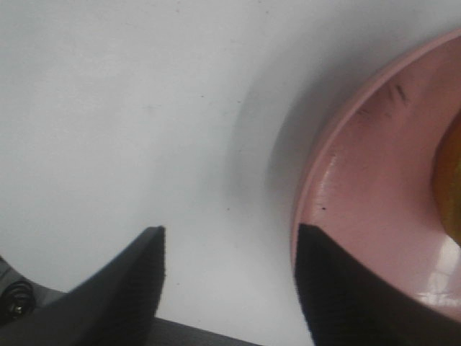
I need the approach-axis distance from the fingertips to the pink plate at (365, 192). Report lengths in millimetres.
Roughly 65 millimeters ahead of the tips.
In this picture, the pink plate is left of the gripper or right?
Should be right.
